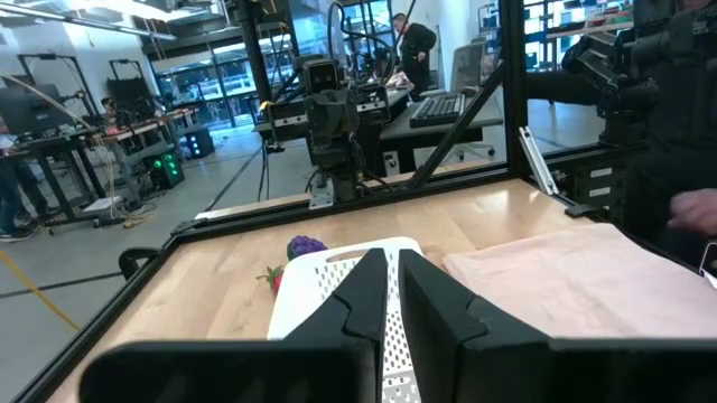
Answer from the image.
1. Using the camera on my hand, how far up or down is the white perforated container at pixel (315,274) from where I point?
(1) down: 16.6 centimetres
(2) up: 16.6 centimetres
1
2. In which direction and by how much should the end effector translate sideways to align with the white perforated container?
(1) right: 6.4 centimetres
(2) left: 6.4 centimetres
2
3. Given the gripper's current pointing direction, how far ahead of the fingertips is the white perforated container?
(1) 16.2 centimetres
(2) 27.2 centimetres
2
